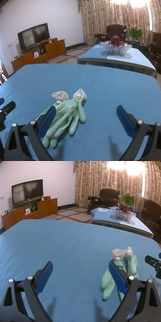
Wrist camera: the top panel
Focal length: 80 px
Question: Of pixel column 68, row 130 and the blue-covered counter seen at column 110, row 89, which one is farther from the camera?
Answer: It would be the blue-covered counter seen at column 110, row 89.

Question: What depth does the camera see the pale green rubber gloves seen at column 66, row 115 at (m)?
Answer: The pale green rubber gloves seen at column 66, row 115 sits about 0.153 metres away.

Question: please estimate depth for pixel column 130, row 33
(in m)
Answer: It's about 1.344 metres away.

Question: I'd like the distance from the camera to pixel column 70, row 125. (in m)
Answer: Maybe 0.163 metres.

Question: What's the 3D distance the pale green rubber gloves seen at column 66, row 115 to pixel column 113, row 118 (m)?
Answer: The distance is about 0.116 metres.

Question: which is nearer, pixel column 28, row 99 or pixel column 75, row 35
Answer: Pixel column 28, row 99 is nearer.

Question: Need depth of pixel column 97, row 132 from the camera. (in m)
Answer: About 0.142 metres.

